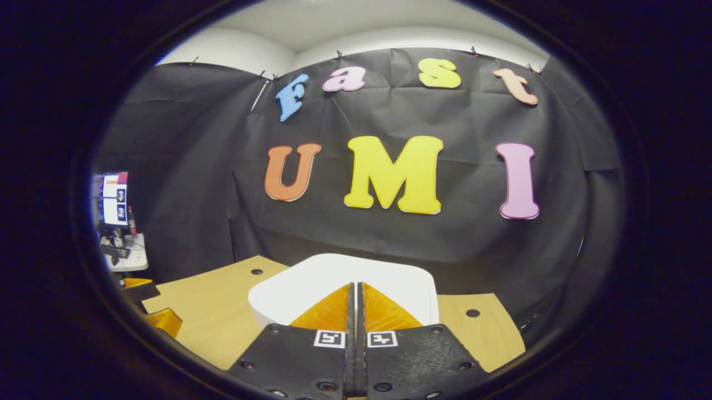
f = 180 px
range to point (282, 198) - 76.4 cm
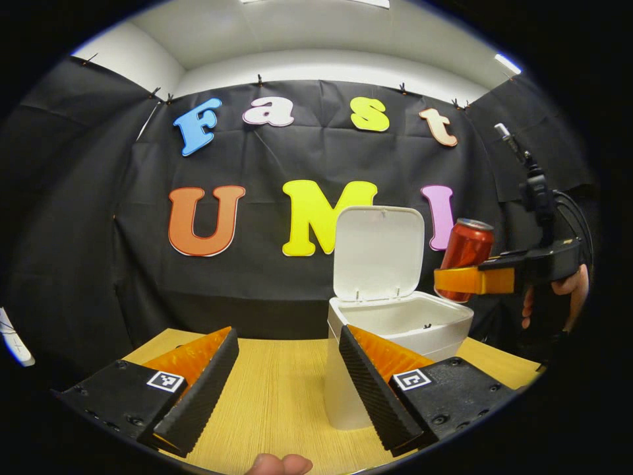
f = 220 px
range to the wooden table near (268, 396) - 31.8 cm
